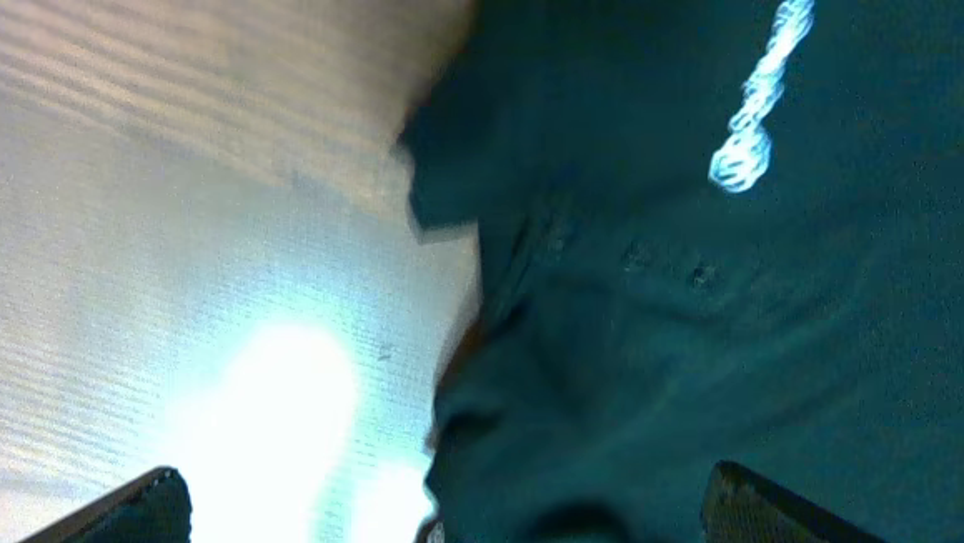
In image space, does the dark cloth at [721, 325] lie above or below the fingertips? Above.
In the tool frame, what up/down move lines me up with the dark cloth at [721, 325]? 62 mm down.
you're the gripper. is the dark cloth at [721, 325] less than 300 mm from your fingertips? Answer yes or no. Yes.
